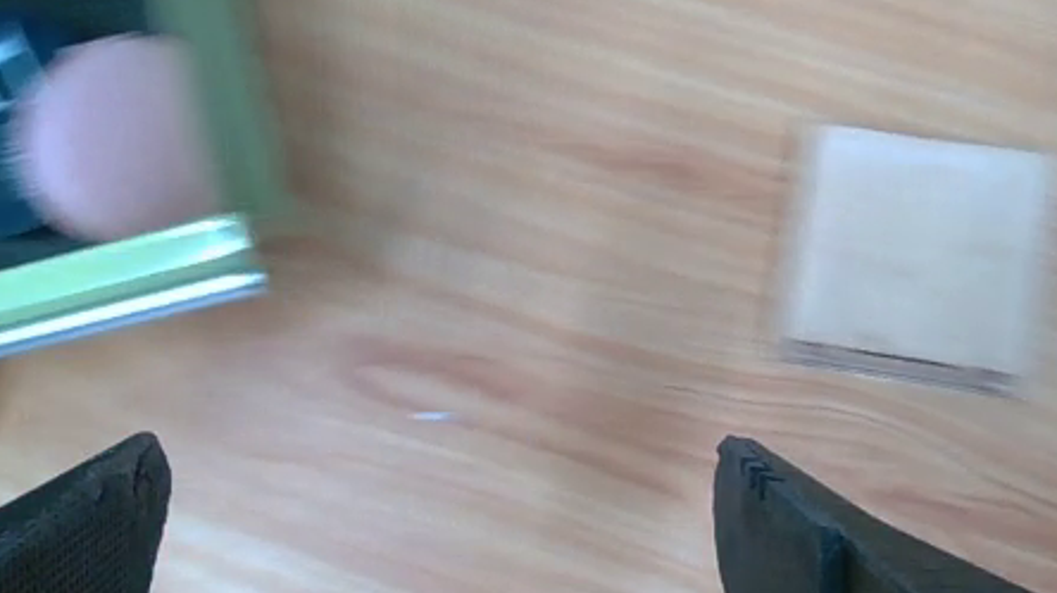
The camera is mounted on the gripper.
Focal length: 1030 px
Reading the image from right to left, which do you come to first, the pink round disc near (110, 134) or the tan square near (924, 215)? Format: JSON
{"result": "the tan square"}
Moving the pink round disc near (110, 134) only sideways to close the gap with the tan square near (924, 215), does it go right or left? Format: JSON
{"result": "right"}
